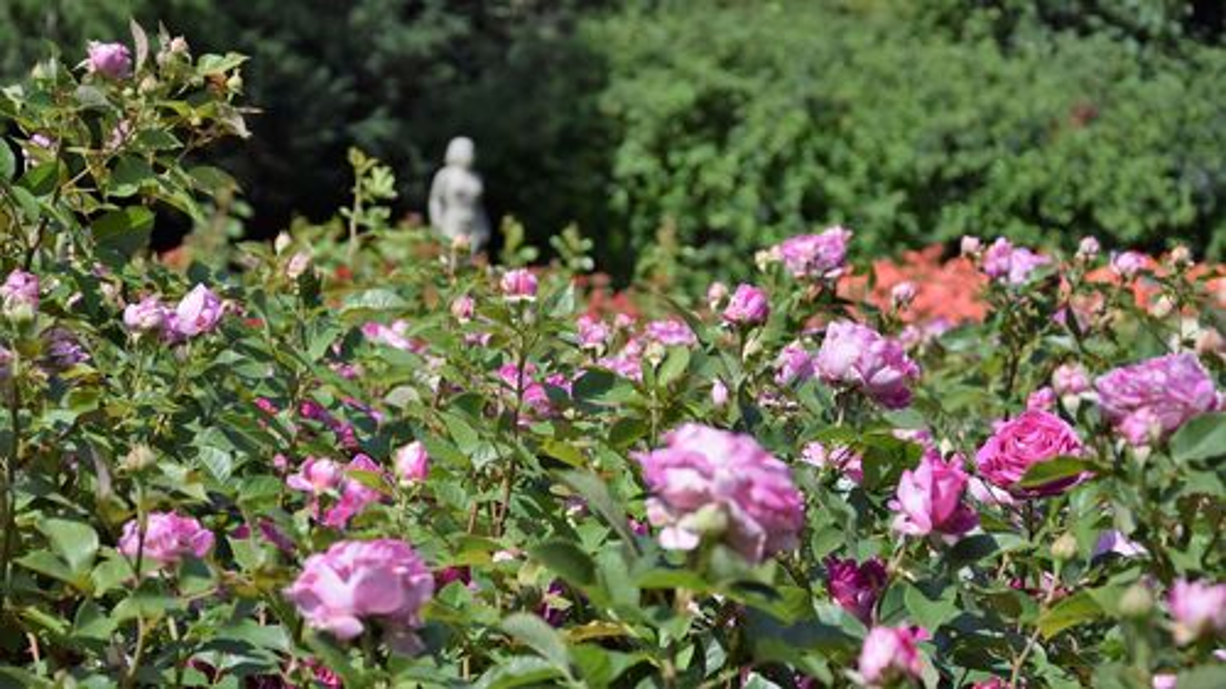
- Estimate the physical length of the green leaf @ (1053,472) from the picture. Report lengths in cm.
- 4 cm
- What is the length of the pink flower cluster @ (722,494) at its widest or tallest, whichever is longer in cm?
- 9 cm
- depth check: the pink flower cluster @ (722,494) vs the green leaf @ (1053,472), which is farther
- The green leaf
